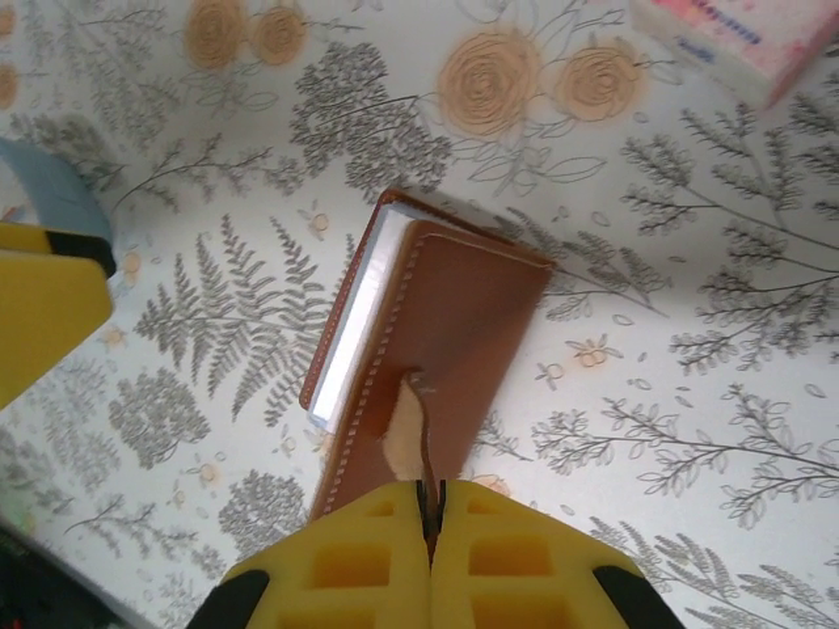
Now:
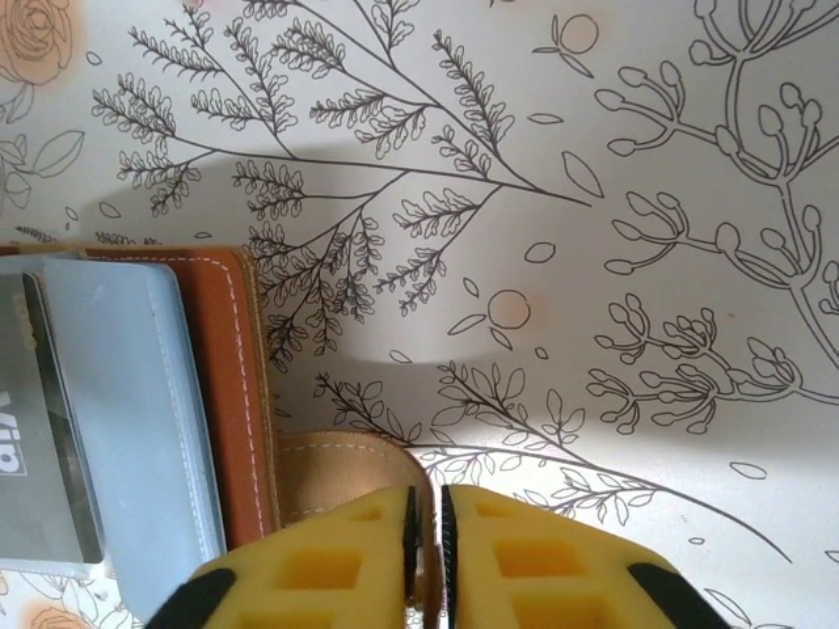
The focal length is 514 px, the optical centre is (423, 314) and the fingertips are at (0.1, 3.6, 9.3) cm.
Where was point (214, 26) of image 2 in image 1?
[757, 127]
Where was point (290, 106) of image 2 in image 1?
[798, 196]
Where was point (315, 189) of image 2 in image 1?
[795, 256]
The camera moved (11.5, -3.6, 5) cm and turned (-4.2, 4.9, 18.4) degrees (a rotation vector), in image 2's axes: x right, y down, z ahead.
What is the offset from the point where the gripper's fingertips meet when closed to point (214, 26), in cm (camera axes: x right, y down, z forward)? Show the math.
Match in image 1: (757, 127)
Lens distortion: small
Without the rotation = (757, 127) rotated by (4.2, -4.9, -18.4) degrees = (629, 4)
Shift in x = 629 - 214 = 415 px
Pixels from centre = 629 - 423 = 206 px
Depth = (focal length * move right - pixels from centre * move ahead) / shift = (514 * 11.5 - 206 * 5) / 415 = (5911 - 1030) / 415 = 4881 / 415 = 11.8 cm
Right of the camera = (x - centre x) * depth / focal length = (214 - 423) * 11.8 / 514 = -4.8 cm
Down from the camera = (y - centre y) * depth / focal length = (26 - 314) * 11.8 / 514 = -6.6 cm
Offset = (right, down, depth) - fingertips = (-4.8, -6.6, 11.8) - (0.1, 3.6, 9.3) = (-4.9, -10.2, 2.5) cm
Is that point where the fingertips would close? no
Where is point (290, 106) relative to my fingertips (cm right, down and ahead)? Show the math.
Match in image 1: (798, 196)
Lens distortion: small
Without the rotation = (798, 196) rotated by (4.2, -4.9, -18.4) degrees = (685, 60)
Shift in x = 685 - 290 = 395 px
Pixels from centre = 685 - 423 = 262 px
Depth = (focal length * move right - pixels from centre * move ahead) / shift = (514 * 11.5 - 262 * 5) / 395 = (5911 - 1310) / 395 = 4601 / 395 = 11.6 cm
Right of the camera = (x - centre x) * depth / focal length = (290 - 423) * 11.6 / 514 = -3.0 cm
Down from the camera = (y - centre y) * depth / focal length = (106 - 314) * 11.6 / 514 = -4.7 cm
Offset = (right, down, depth) - fingertips = (-3.0, -4.7, 11.6) - (0.1, 3.6, 9.3) = (-3.1, -8.3, 2.3) cm
Is that point where the fingertips would close? no
